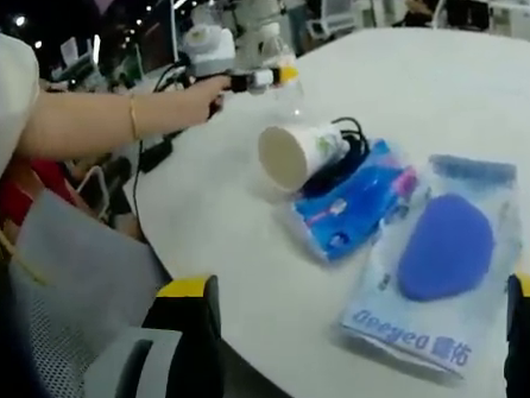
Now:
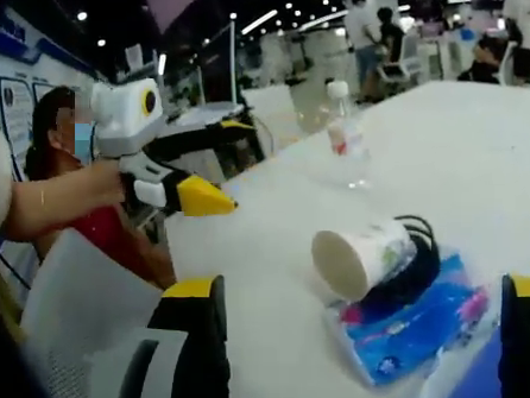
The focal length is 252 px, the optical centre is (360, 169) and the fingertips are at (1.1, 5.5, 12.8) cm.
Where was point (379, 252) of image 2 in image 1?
[316, 142]
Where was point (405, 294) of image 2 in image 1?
[341, 174]
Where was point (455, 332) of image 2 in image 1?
[393, 205]
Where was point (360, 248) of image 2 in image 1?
[300, 137]
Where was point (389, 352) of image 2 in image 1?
[336, 228]
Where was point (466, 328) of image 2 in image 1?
[402, 201]
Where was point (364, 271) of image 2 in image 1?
[304, 157]
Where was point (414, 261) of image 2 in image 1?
[347, 154]
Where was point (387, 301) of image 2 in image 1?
[326, 184]
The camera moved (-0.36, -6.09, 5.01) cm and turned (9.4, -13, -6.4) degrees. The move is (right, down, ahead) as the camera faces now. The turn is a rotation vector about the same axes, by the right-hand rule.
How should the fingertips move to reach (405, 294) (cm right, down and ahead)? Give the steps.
Match in image 1: (341, 174)
Lens distortion: too large to triangulate
Depth by eye ≈ 20.1 cm
Right of the camera ≈ 4.0 cm
Down from the camera ≈ 11.1 cm
From the fingertips = (right, down, depth) - fingertips = (4.0, 11.1, 20.1) - (1.1, 5.5, 12.8) = (2.9, 5.6, 7.3) cm
Between the fingers? no
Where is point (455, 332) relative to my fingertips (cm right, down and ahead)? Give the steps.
Match in image 1: (393, 205)
Lens distortion: too large to triangulate
Depth by eye ≈ 17.3 cm
Right of the camera ≈ 8.2 cm
Down from the camera ≈ 14.1 cm
From the fingertips = (right, down, depth) - fingertips = (8.2, 14.1, 17.3) - (1.1, 5.5, 12.8) = (7.1, 8.6, 4.5) cm
Between the fingers? no
